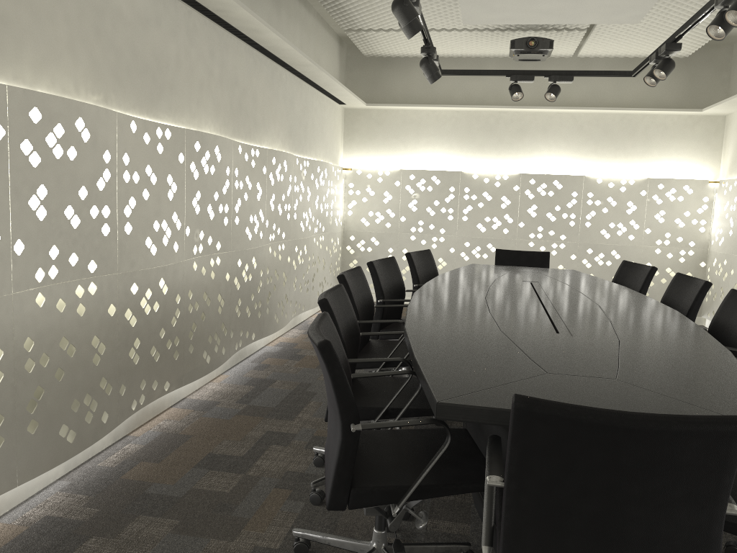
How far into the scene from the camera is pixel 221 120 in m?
3.68

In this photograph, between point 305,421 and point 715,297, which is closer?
point 305,421

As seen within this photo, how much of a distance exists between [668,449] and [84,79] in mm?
2325

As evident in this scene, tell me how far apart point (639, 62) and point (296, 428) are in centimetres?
509

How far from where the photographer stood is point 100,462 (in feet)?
8.49

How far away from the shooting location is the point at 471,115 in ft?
21.2

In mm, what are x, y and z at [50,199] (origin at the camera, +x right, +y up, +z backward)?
(-1096, 264, -2201)

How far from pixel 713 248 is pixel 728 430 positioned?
5.44 meters

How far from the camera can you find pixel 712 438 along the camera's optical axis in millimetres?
1132

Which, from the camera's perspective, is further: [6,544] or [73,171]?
[73,171]

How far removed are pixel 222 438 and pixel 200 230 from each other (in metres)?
1.13

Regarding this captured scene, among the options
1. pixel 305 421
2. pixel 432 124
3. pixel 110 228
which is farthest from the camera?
pixel 432 124

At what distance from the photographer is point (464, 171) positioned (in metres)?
6.54

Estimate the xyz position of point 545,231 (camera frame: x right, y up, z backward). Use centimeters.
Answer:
(176, 45, -634)

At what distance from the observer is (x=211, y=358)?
357 centimetres

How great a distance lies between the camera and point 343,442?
5.31 feet

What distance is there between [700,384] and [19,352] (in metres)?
2.07

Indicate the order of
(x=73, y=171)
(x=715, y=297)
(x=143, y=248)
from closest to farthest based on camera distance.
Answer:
(x=73, y=171) < (x=143, y=248) < (x=715, y=297)

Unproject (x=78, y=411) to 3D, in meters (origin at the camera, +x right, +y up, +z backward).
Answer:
(-1.10, -0.51, -2.41)

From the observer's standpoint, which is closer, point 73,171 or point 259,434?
point 73,171

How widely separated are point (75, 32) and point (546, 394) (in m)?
2.09

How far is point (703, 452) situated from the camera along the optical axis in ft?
3.78

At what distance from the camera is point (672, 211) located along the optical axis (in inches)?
240
